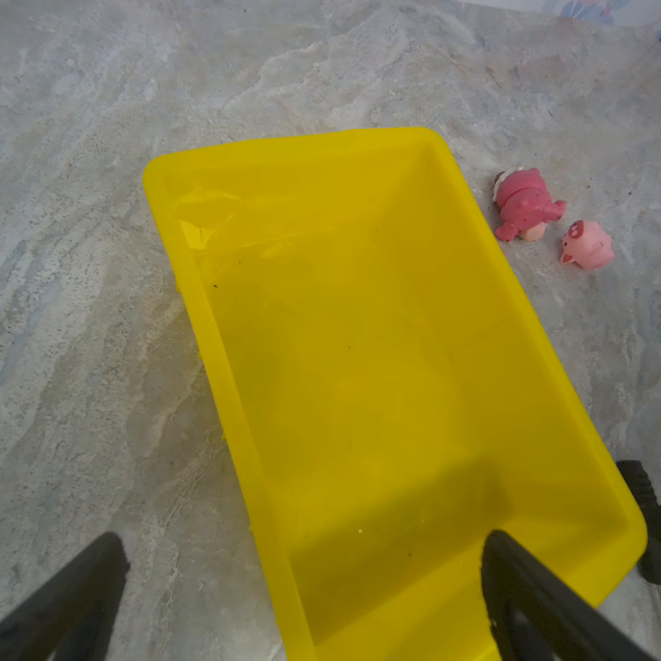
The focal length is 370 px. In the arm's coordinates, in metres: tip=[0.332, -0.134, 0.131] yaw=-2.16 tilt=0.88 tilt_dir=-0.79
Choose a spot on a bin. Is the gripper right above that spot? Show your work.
Bin: at (355, 343)
Where the gripper would land: (273, 536)
Error right in the image ~ 0.063 m
Error up in the image ~ 0.101 m
Image right, in the arm's axes = (cos(yaw), sin(yaw)) = (cos(-2.16), sin(-2.16)) = (-0.556, -0.831)
Image up, in the arm's axes = (-sin(yaw), cos(yaw)) = (0.831, -0.556)
Move = error right * image right + error up * image up = 0.063 * (-0.556, -0.831) + 0.101 * (0.831, -0.556) = (0.049, -0.109) m
Goal = tip + move = (0.332, -0.134) + (0.049, -0.109) = (0.381, -0.243) m
Distance to move = sqrt(0.049**2 + (-0.109)**2) = 0.120 m
Lined up (within 0.02 m)? 0.120 >= 0.02, so no
